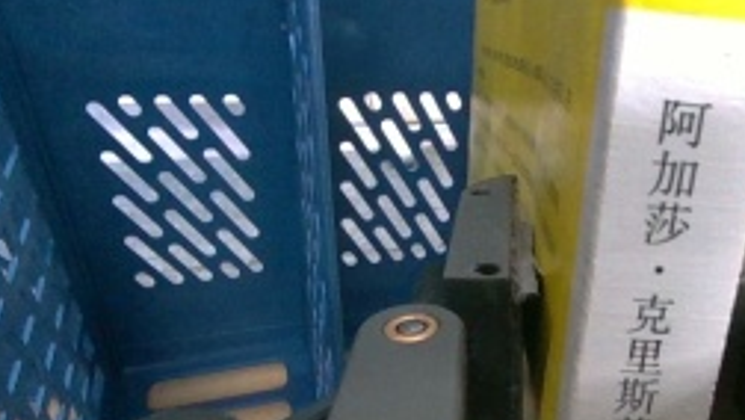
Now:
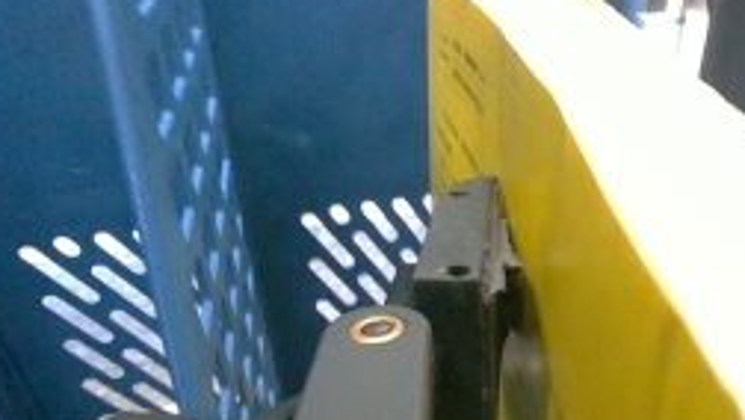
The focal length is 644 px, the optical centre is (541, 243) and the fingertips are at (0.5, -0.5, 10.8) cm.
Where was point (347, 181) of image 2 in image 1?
[386, 72]
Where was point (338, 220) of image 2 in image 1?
[371, 107]
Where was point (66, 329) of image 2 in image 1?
[116, 184]
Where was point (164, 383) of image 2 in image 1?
[198, 247]
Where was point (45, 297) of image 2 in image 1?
[103, 151]
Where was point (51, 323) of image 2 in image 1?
[104, 177]
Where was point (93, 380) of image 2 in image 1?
[133, 237]
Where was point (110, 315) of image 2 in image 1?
[158, 175]
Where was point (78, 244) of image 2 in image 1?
[140, 104]
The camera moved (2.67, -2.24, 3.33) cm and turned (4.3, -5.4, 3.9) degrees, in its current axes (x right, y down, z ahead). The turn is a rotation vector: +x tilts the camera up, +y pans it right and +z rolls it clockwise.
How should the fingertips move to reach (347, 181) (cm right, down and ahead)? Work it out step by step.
In image 1: (386, 72)
Lens distortion: small
With the camera's turn undone = (386, 72) rotated by (-4.3, 5.4, -3.9) degrees = (442, 134)
Shift in x = 442 - 347 = 95 px
Pixels from centre = 442 - 541 = -99 px
Depth = (focal length · move right - pixels from centre · move ahead) / shift = (644 · 2.67 - (-99) · 3.33) / 95 = (1719.48 - (-329.67)) / 95 = 2049.15 / 95 = 21.6 cm
Right of the camera = (x - centre x) · depth / focal length = (347 - 541) · 21.6 / 644 = -6.5 cm
Down from the camera = (y - centre y) · depth / focal length = (181 - 243) · 21.6 / 644 = -2.1 cm
From the fingertips = (right, down, depth) - fingertips = (-6.5, -2.1, 21.6) - (0.5, -0.5, 10.8) = (-7.0, -1.6, 10.8) cm
Between the fingers? no
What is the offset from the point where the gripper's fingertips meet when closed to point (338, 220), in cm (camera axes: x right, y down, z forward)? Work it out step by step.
In image 1: (371, 107)
Lens distortion: small
With the camera's turn undone = (371, 107) rotated by (-4.3, 5.4, -3.9) degrees = (429, 168)
Shift in x = 429 - 338 = 91 px
Pixels from centre = 429 - 541 = -112 px
Depth = (focal length · move right - pixels from centre · move ahead) / shift = (644 · 2.67 - (-112) · 3.33) / 91 = (1719.48 - (-372.96)) / 91 = 2092.44 / 91 = 23.0 cm
Right of the camera = (x - centre x) · depth / focal length = (338 - 541) · 23.0 / 644 = -7.2 cm
Down from the camera = (y - centre y) · depth / focal length = (220 - 243) · 23.0 / 644 = -0.8 cm
From the fingertips = (right, down, depth) - fingertips = (-7.2, -0.8, 23.0) - (0.5, -0.5, 10.8) = (-7.7, -0.3, 12.2) cm
Between the fingers? no
